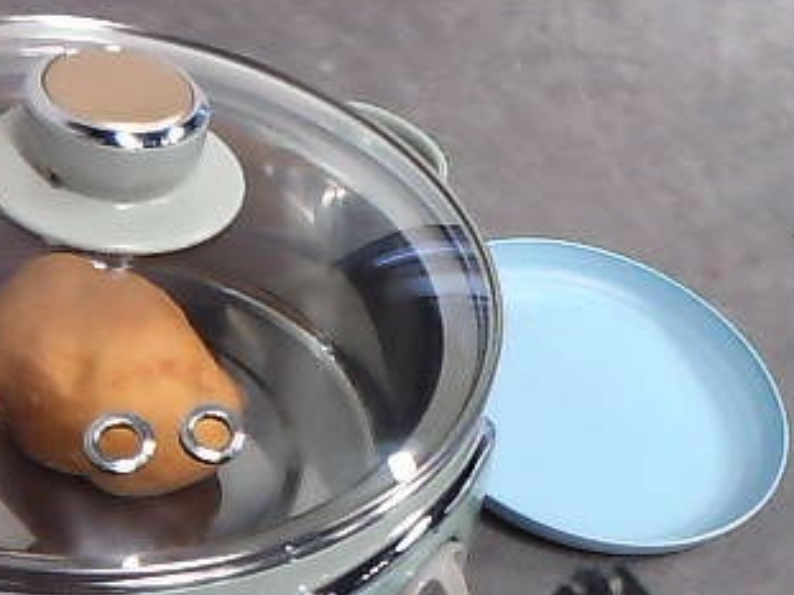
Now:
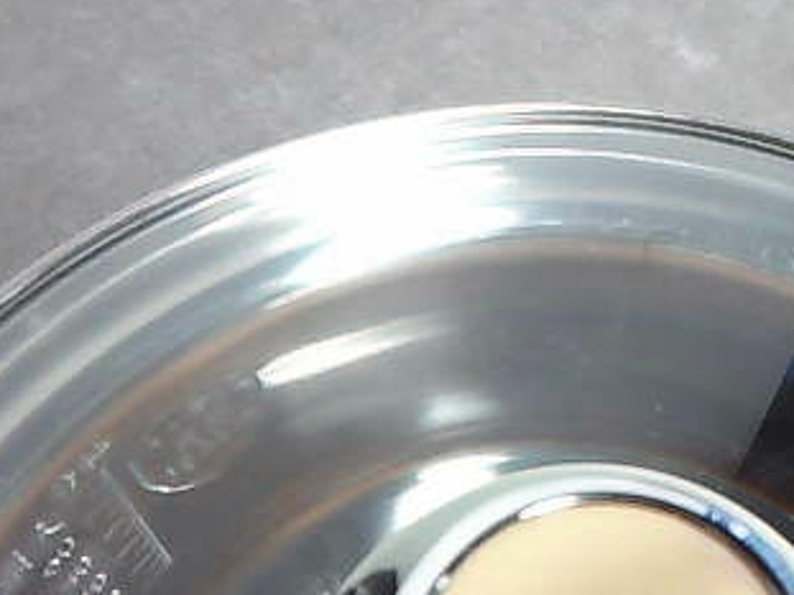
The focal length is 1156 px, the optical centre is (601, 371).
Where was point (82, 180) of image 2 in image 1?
out of view
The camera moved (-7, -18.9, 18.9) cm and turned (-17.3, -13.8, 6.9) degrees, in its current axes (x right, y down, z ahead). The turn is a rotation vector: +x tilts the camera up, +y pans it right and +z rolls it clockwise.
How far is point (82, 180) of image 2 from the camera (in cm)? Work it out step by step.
Same point in image 1: out of view, so can't triangulate
Depth by eye ≈ 37.1 cm
